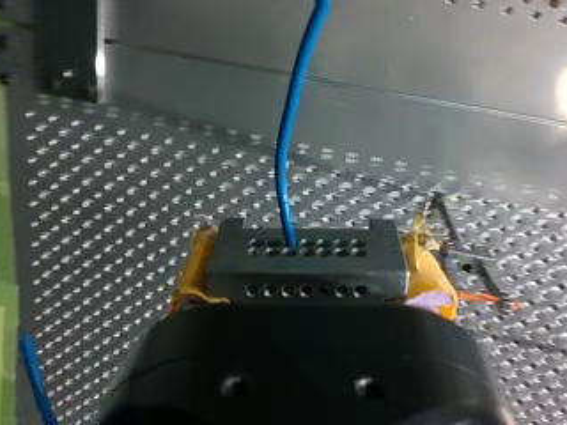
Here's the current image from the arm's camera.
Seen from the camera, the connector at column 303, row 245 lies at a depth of 11.7 centimetres.
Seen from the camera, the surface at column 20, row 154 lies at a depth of 46.7 centimetres.
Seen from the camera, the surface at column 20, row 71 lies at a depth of 43.9 centimetres.
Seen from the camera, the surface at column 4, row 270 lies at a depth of 51.2 centimetres.
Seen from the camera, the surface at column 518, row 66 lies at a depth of 38.3 centimetres.
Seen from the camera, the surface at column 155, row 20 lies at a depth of 41.1 centimetres.
